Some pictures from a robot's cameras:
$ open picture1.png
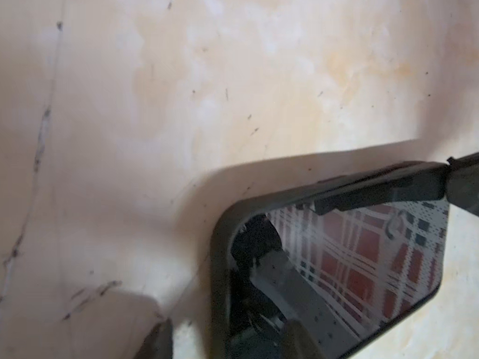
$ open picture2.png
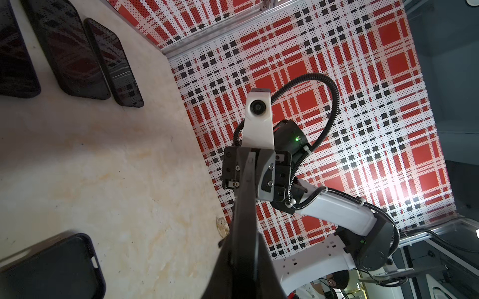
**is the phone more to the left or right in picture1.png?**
right

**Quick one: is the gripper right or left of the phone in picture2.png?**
right

